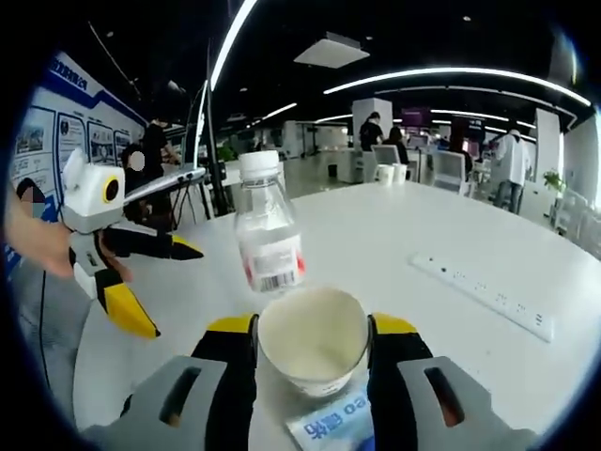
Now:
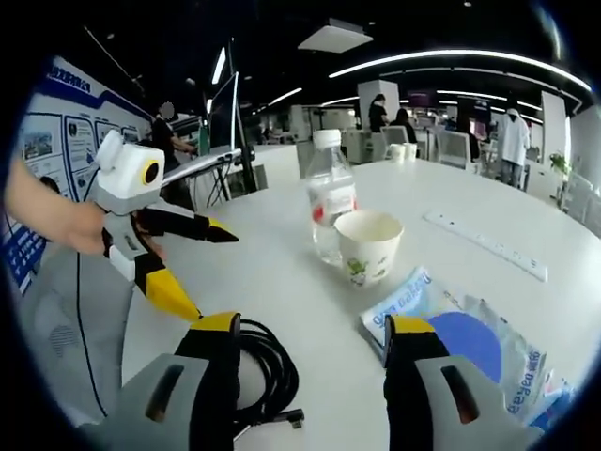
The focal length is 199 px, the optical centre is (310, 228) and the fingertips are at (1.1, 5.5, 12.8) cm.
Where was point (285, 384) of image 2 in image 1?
out of view
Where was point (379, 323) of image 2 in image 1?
[313, 433]
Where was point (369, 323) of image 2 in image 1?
[298, 431]
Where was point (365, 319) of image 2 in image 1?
[293, 428]
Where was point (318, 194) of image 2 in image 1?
[246, 249]
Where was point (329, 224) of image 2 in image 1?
[260, 289]
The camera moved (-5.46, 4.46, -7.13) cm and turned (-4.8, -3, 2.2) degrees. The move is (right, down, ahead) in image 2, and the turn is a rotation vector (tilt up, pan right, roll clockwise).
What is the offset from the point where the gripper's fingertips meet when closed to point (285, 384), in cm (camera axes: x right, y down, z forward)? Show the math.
Same point in image 1: out of view, so can't triangulate
Depth by eye ≈ 12.7 cm
Right of the camera ≈ -2.1 cm
Down from the camera ≈ 13.0 cm
Offset = (right, down, depth) - fingertips = (-2.1, 13.0, 12.7) - (1.1, 5.5, 12.8) = (-3.2, 7.5, -0.1) cm
Between the fingers? no
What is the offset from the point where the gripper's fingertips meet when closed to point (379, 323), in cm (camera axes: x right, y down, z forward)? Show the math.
Same point in image 1: (313, 433)
Lens distortion: too large to triangulate
Depth by eye ≈ 16.6 cm
Right of the camera ≈ 6.6 cm
Down from the camera ≈ 9.1 cm
Offset = (right, down, depth) - fingertips = (6.6, 9.1, 16.6) - (1.1, 5.5, 12.8) = (5.5, 3.6, 3.8) cm
Between the fingers? no
